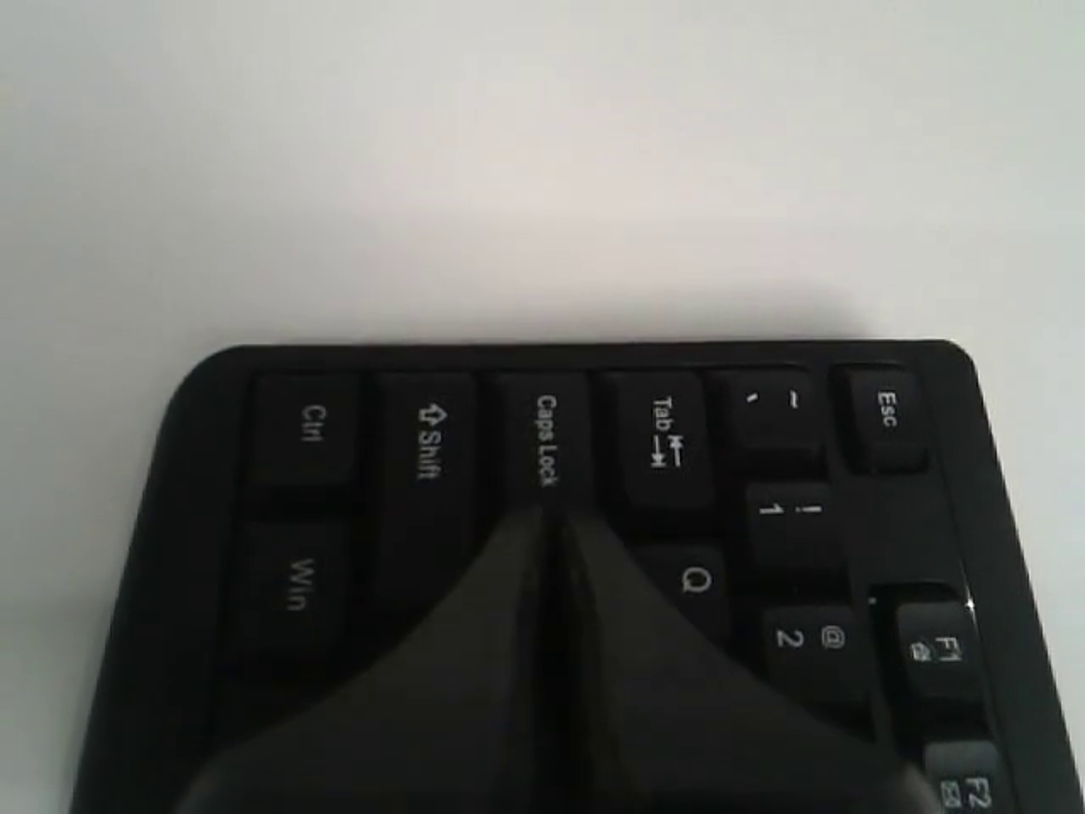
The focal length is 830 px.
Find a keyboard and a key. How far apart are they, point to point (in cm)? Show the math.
Keyboard: at (804, 492), depth ≈ 13.2 cm
Key: at (302, 414), depth ≈ 13.3 cm
Gap across the image ≈ 8.0 cm
Depth gap = 13.3 - 13.2 = 0.1 cm
Total distance = √(gap across the image² + depth gap²) = √(8.0² + 0.1²) = 8.0 cm
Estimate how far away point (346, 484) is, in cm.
12.9
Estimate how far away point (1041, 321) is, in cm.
17.3
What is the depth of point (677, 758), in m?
0.056
